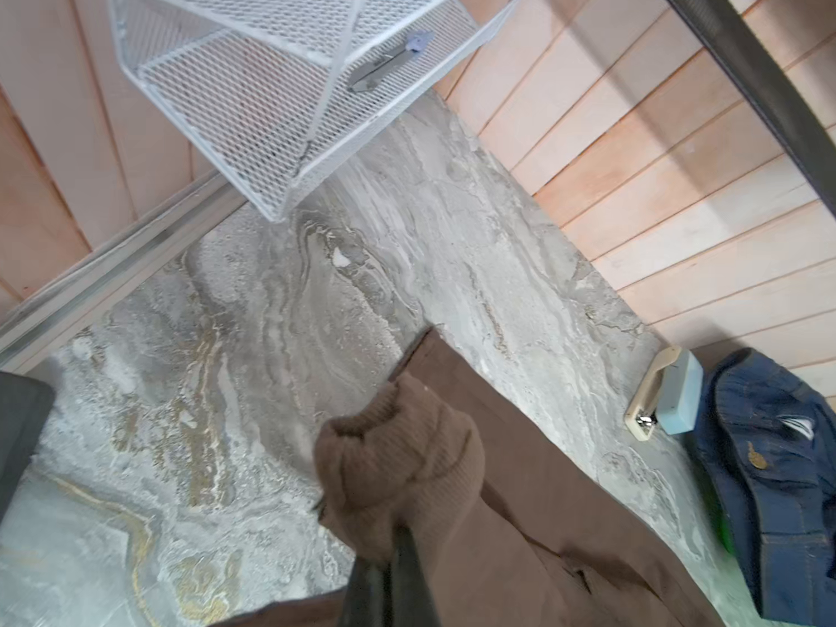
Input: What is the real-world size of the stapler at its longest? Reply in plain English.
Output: About 126 mm.
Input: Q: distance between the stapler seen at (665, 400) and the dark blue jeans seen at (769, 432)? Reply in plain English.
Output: The distance is about 137 mm.
